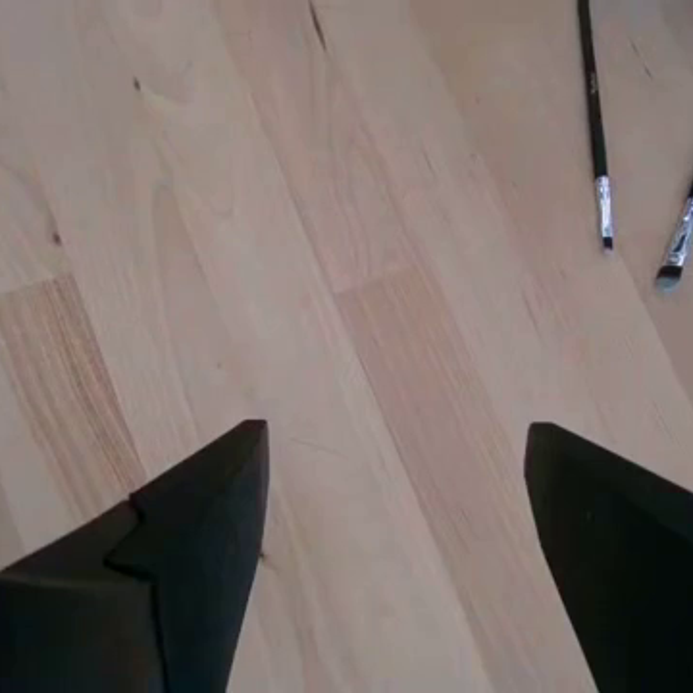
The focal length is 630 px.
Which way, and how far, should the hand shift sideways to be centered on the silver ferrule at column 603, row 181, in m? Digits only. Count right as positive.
0.114
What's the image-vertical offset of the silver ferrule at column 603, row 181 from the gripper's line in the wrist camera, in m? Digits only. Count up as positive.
0.023
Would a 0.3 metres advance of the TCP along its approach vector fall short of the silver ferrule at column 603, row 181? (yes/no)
no
